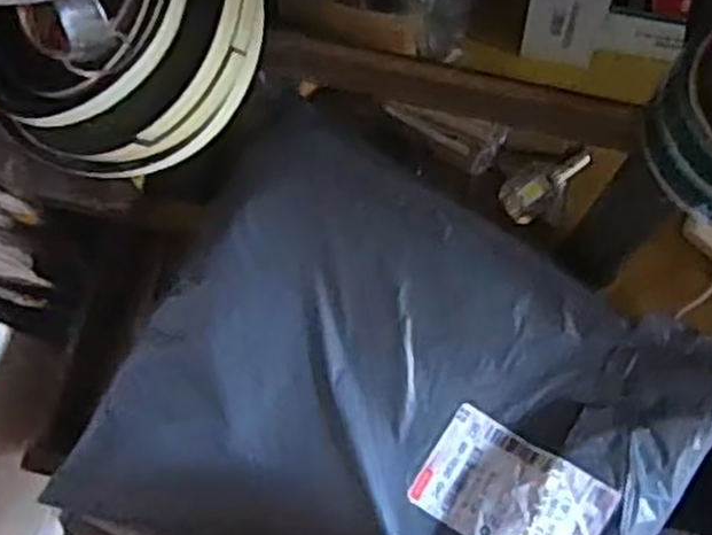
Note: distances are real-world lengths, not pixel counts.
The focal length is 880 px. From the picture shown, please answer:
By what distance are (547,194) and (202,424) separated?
0.965 ft

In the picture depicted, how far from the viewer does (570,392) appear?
601 millimetres

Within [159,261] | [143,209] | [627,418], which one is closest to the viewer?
[627,418]

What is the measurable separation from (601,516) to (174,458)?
288 mm

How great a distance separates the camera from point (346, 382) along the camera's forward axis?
0.605m

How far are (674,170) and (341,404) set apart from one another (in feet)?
0.990

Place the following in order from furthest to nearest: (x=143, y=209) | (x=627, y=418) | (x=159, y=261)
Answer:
1. (x=159, y=261)
2. (x=143, y=209)
3. (x=627, y=418)

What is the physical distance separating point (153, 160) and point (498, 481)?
317mm

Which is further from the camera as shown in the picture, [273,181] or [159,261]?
[159,261]

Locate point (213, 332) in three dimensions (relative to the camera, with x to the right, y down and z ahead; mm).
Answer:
(-93, 42, 608)

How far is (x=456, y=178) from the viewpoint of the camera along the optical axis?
2.161ft

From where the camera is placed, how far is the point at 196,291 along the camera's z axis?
2.052ft

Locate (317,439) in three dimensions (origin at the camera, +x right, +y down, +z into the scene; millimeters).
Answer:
(-24, 115, 608)

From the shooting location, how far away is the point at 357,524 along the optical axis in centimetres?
60.0

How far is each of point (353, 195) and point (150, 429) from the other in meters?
0.211

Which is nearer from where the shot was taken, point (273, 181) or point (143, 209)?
point (273, 181)

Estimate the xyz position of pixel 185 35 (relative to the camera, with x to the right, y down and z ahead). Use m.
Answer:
(-0.077, -0.108, 0.411)

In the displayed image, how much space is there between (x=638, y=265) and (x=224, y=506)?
0.335 m

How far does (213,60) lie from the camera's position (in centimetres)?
41.1

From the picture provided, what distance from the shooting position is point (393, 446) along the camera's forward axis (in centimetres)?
60.1

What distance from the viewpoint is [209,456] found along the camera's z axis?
0.613m

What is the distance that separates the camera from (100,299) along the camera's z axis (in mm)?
740
